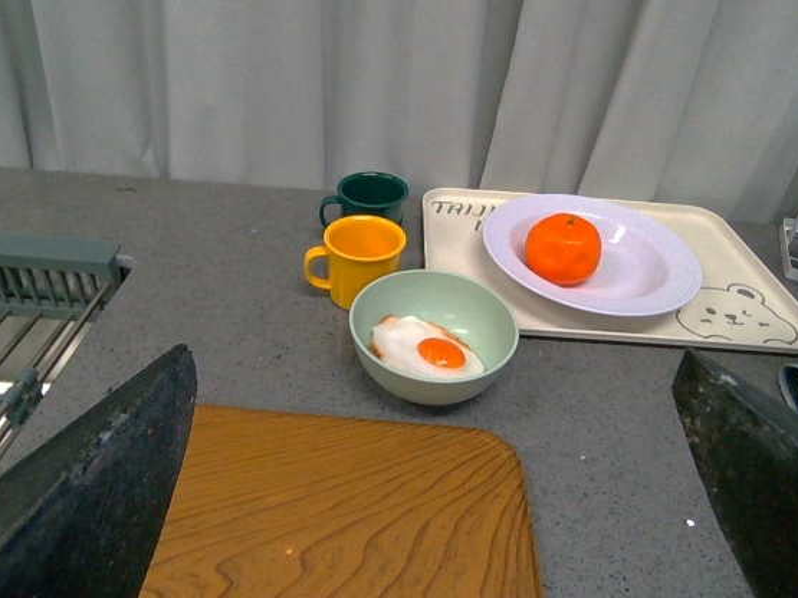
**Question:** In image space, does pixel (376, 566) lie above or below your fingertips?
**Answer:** Below

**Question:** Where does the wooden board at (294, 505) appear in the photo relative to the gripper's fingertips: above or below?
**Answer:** Below

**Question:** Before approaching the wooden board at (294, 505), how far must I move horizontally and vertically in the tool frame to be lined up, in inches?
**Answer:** Left: 2.5 inches, down: 9.7 inches

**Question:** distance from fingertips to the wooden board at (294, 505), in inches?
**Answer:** Roughly 11.7 inches

